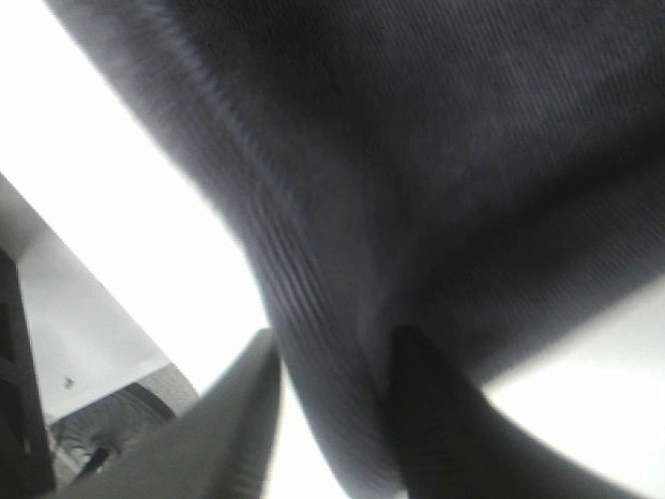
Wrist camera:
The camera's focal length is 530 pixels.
### Need depth of the spot at pixel 263,482 from the camera.
10 cm

### Find the depth of the spot at pixel 404,467.
11 cm

### Depth to the spot at pixel 660,419, please.
20 cm

### What's the depth of the spot at pixel 251,349 in this frame?
11 cm

### From where this photo was taken, how far away is the spot at pixel 230,423?
8 cm

### Checking: how far is the spot at pixel 404,467 from the spot at pixel 660,419?
14 cm

